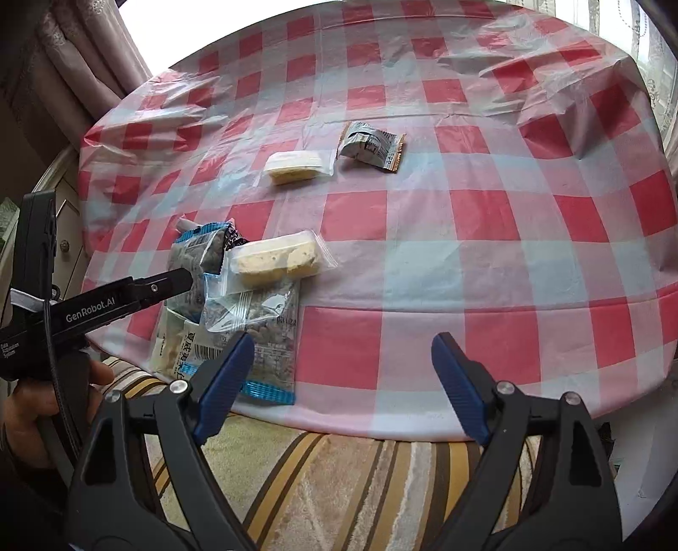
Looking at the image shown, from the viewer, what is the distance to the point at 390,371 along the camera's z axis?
0.154 metres

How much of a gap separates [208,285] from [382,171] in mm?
187

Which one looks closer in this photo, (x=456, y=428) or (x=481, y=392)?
(x=481, y=392)

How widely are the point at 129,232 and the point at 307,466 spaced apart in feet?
1.388

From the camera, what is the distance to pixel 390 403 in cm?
14.4

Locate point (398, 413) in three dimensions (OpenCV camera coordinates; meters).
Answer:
(0.034, 0.091, 0.139)

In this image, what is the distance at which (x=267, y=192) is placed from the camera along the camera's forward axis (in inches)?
10.46

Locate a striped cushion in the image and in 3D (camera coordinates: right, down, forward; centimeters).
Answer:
(339, 487), at (-0.2, 10.8, 9.2)

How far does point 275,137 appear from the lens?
0.325 meters

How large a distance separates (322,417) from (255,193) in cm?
23.0

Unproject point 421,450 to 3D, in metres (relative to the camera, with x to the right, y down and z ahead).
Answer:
(0.044, 0.106, 0.116)

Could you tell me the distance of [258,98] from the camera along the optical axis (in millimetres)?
386

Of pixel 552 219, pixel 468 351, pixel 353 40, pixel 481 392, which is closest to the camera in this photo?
pixel 481 392

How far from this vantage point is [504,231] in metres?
0.182

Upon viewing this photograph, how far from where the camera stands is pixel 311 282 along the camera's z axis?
19.8cm

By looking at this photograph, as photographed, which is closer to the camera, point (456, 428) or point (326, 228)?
point (456, 428)

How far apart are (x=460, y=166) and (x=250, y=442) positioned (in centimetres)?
28.5

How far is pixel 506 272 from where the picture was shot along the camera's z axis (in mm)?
167
